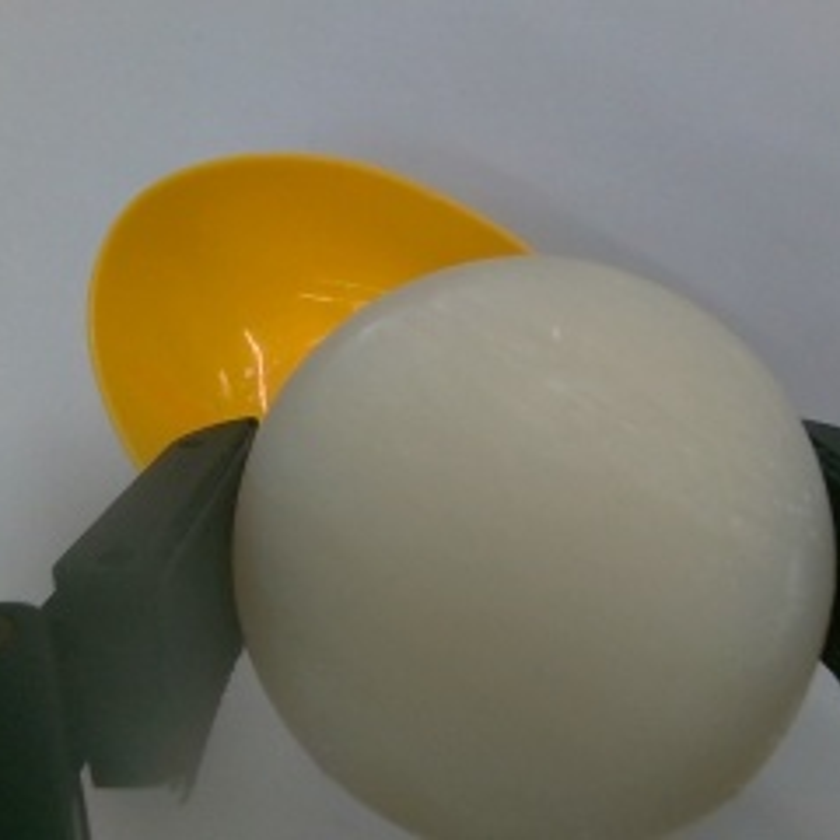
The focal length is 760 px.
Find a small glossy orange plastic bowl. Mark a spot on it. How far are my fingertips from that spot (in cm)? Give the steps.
Where the fingertips would meet: at (510, 463), depth ≈ 11.2 cm
Small glossy orange plastic bowl: at (264, 239), depth ≈ 15.8 cm
Ahead = object depth - fingertip depth = 15.8 - 11.2 = 4.6 cm
Right of the fingertips ≈ -4.7 cm
Down from the fingertips ≈ -4.4 cm
Straight-line distance = sqrt(ahead^2 + right^2 + down^2) = sqrt(4.6^2 + (-4.7)^2 + (-4.4)^2) = 7.9 cm
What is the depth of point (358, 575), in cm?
7.5
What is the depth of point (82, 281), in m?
0.208
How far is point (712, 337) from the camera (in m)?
0.082
